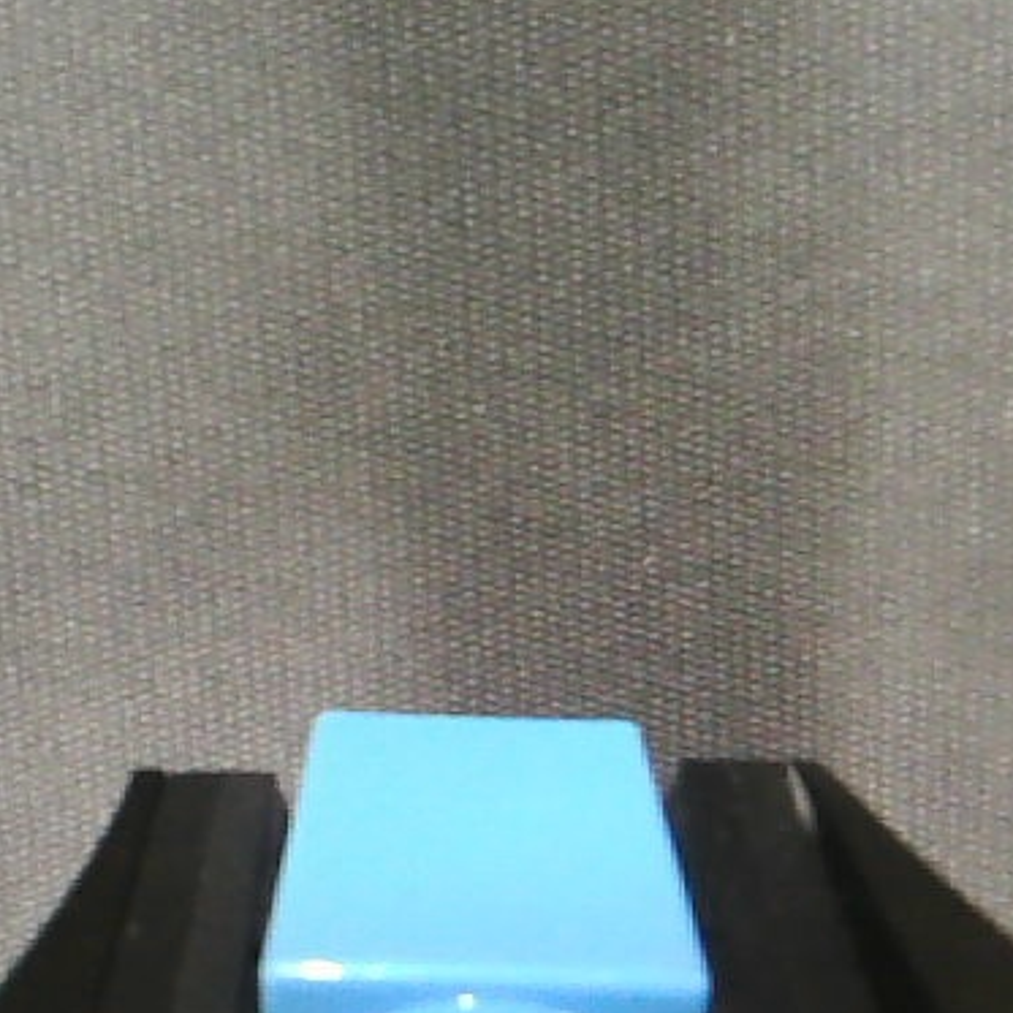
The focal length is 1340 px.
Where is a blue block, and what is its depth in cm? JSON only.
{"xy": [487, 976], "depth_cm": 8.2}
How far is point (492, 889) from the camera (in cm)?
9.0
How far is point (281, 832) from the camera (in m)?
0.10
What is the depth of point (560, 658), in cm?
20.2
